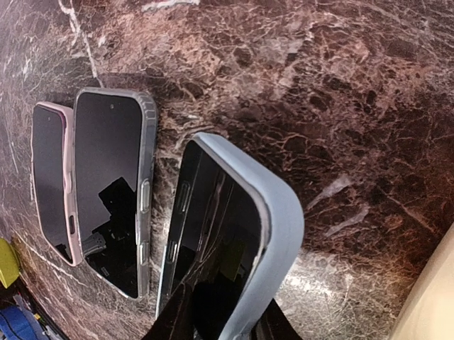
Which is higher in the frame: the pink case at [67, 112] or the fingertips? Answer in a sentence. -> In the frame, the pink case at [67, 112] appears higher than the fingertips.
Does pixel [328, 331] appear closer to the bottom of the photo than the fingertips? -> Yes.
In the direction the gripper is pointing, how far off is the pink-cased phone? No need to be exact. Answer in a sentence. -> The pink-cased phone is 98 mm ahead.
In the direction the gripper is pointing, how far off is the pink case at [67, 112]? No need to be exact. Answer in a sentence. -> The pink case is 94 mm ahead.
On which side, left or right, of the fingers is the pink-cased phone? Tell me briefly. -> Left, that's it.
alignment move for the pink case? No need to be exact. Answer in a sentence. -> Go 115 mm left and 60 mm up.
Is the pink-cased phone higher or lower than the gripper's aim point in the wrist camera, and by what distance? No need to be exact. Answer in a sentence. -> Offset is 3 mm up.
